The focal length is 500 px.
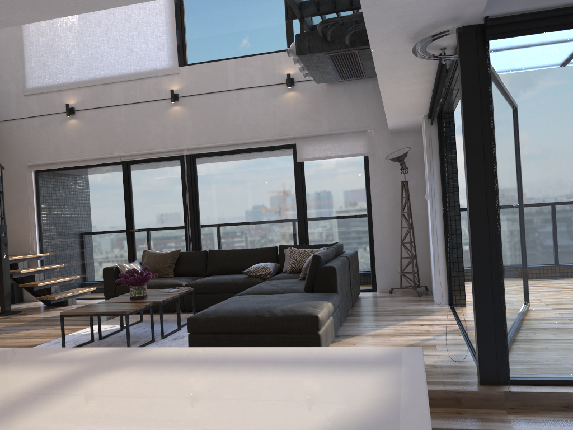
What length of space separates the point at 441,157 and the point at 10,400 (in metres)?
5.02

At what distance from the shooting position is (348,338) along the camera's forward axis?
13.5 ft

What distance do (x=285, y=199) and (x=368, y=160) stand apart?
1236mm

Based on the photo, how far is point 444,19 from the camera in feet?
8.88

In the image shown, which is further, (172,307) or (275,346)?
(172,307)

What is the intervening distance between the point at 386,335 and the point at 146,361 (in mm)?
3269

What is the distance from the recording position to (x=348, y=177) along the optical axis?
6.65m

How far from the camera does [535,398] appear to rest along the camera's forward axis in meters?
2.68

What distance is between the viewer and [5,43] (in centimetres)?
779

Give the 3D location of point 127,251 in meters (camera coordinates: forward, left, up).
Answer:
(7.41, 2.37, -0.43)

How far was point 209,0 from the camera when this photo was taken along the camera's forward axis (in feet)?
23.1

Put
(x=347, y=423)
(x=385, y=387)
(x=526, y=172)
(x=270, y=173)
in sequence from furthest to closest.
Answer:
1. (x=270, y=173)
2. (x=526, y=172)
3. (x=385, y=387)
4. (x=347, y=423)

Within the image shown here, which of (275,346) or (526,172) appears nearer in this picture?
(526,172)

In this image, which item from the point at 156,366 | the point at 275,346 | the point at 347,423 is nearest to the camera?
the point at 347,423

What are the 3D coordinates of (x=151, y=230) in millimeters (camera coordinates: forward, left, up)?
(7351, 1994, -115)

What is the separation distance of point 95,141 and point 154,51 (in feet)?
5.26

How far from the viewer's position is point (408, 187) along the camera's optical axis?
6166 mm

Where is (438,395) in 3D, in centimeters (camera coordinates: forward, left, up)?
(281, -86, -98)

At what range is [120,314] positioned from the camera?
4067 mm

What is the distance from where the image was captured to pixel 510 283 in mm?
2827

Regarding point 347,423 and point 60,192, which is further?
point 60,192

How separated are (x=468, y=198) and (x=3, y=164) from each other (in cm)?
749

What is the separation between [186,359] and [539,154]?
95.4 inches
